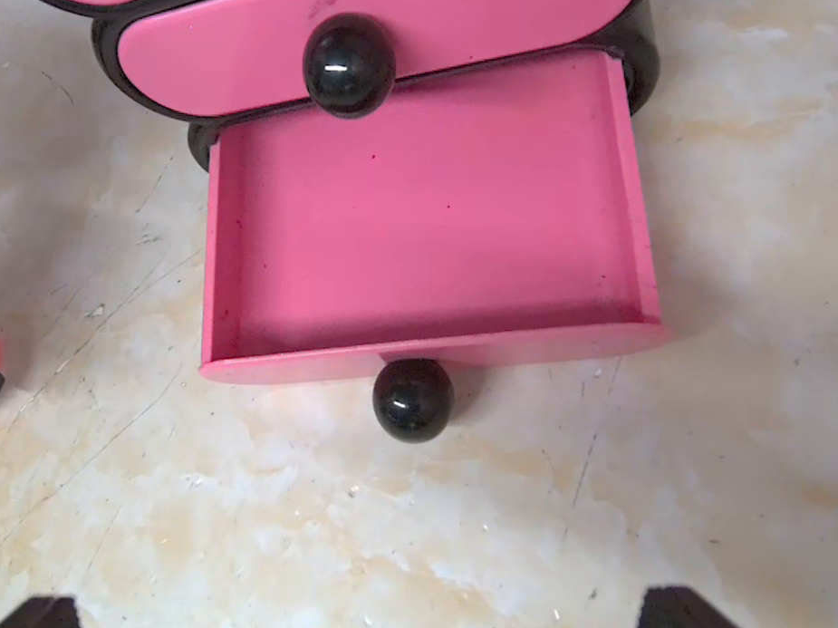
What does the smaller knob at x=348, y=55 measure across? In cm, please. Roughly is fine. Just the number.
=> 3
